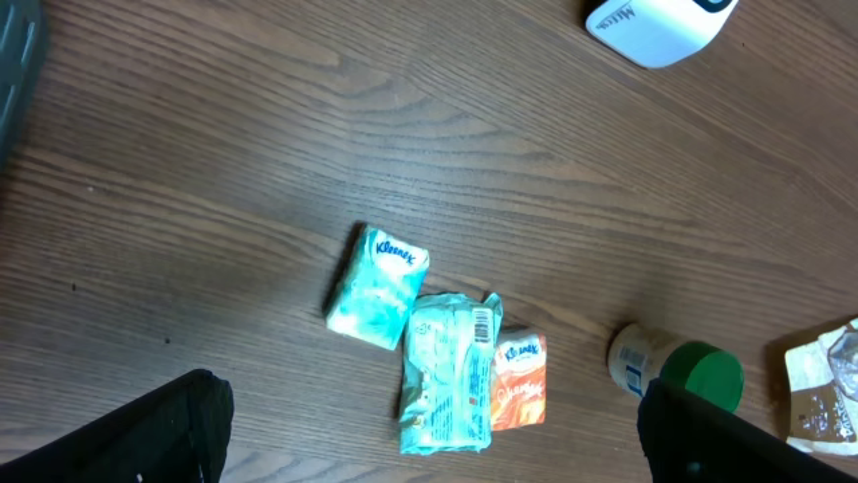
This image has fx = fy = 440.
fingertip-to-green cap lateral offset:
20 cm to the right
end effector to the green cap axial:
18 cm
